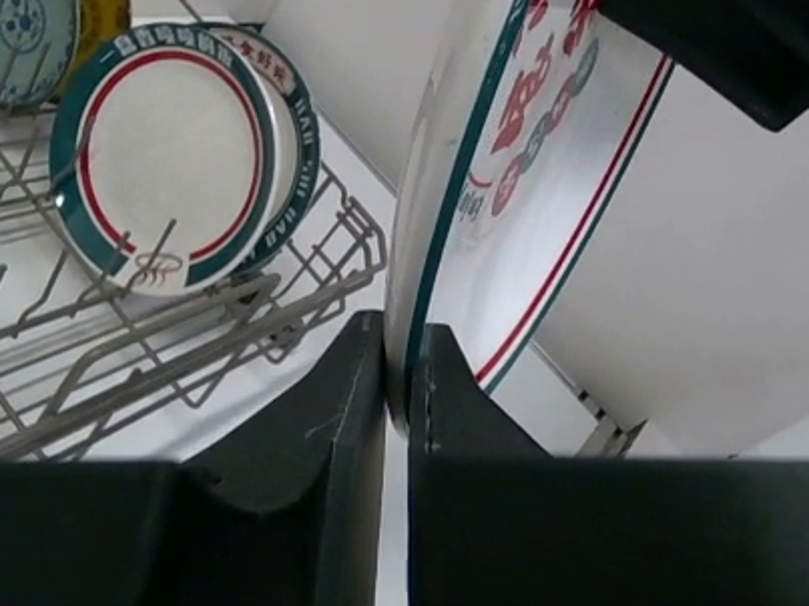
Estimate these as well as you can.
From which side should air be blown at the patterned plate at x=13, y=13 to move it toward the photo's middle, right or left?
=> left
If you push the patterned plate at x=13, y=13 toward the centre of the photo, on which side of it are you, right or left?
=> left
